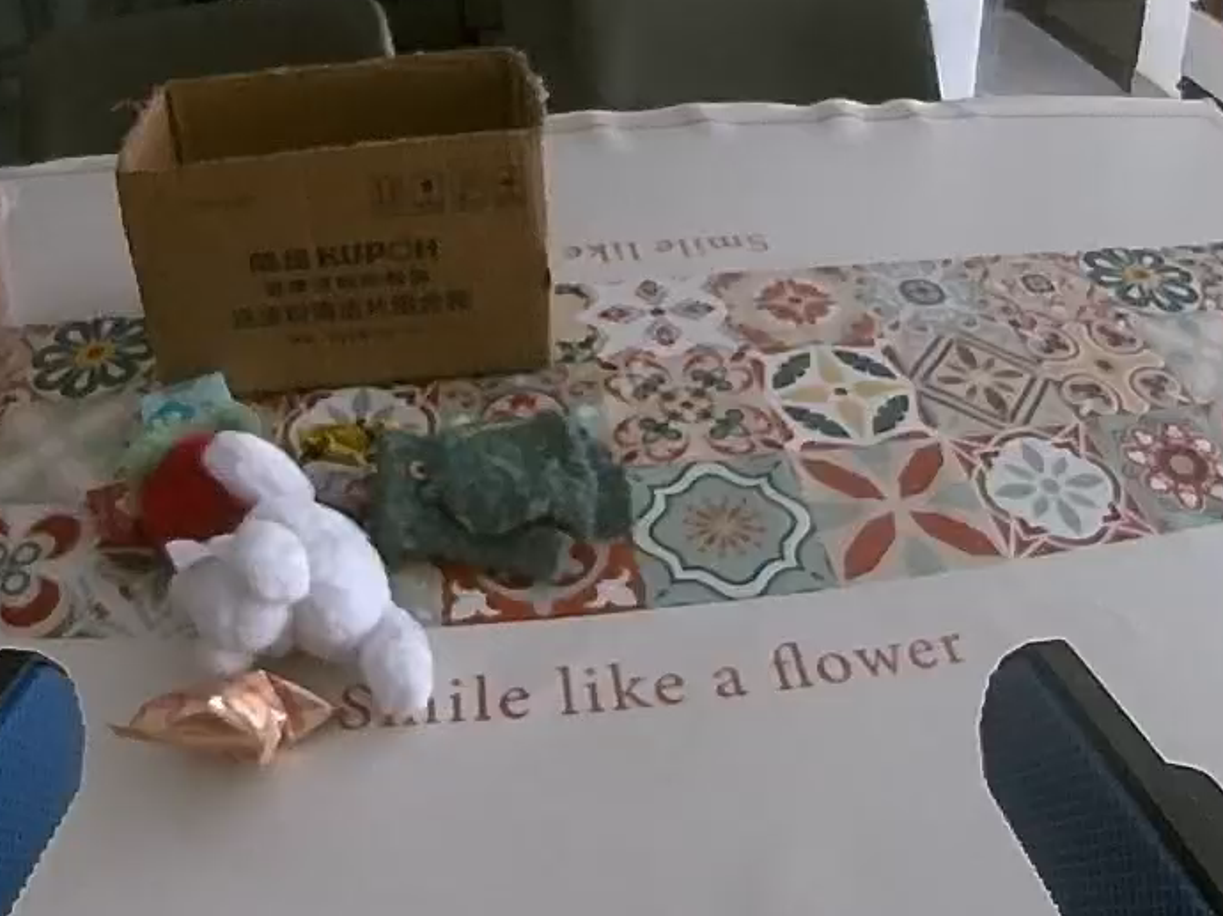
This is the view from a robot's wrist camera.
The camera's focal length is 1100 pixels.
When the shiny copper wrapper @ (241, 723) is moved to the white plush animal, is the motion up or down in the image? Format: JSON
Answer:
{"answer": "up"}
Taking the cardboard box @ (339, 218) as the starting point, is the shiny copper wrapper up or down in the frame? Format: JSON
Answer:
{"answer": "down"}
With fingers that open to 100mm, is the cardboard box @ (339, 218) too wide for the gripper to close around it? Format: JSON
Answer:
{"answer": true}
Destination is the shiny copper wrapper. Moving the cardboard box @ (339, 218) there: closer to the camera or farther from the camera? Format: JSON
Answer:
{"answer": "closer"}
